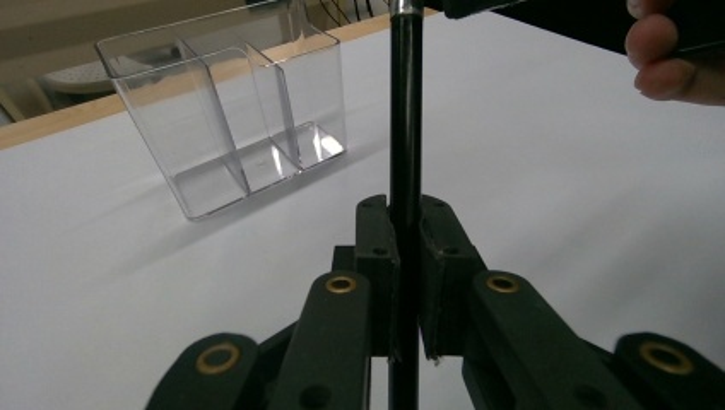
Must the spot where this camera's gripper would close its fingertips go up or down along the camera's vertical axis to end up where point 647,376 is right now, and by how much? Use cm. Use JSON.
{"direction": "down", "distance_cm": 1.8}

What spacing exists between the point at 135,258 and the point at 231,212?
0.062 m

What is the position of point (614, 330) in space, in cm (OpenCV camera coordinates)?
(12.4, 6.2, 18.0)

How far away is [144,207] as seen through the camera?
25.5cm

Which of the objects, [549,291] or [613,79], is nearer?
[549,291]

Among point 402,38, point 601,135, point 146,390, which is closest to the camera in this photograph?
point 402,38

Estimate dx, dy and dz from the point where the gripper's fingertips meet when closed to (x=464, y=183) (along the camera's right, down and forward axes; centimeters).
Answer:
(6.2, -2.1, 14.9)

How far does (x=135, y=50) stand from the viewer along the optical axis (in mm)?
215

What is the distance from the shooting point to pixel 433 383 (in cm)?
16.6

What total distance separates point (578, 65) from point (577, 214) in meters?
0.229

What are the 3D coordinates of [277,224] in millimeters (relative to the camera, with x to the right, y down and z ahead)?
(-54, 14, 239)

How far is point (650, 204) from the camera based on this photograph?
239 mm

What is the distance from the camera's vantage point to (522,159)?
0.277 metres

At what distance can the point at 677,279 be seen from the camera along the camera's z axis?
0.199m

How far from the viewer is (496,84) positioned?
1.183 ft

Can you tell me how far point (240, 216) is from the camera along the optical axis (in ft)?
0.808

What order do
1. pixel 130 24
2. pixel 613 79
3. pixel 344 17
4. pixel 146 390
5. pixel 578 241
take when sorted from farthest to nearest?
pixel 344 17 → pixel 130 24 → pixel 613 79 → pixel 578 241 → pixel 146 390

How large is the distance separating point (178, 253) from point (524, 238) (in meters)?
0.211

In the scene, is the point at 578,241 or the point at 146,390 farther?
the point at 578,241

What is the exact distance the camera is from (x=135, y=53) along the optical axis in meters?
0.215

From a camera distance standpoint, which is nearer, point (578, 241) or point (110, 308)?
point (110, 308)

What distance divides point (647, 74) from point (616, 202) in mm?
110

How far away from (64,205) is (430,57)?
36.3cm

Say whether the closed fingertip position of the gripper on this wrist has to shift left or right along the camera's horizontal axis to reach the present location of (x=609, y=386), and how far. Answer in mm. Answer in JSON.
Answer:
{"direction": "right", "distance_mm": 21}

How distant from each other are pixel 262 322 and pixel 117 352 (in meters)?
0.072

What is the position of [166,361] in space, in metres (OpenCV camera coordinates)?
(-0.095, 0.077, 0.178)

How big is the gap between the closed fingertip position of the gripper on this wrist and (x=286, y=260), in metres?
0.123
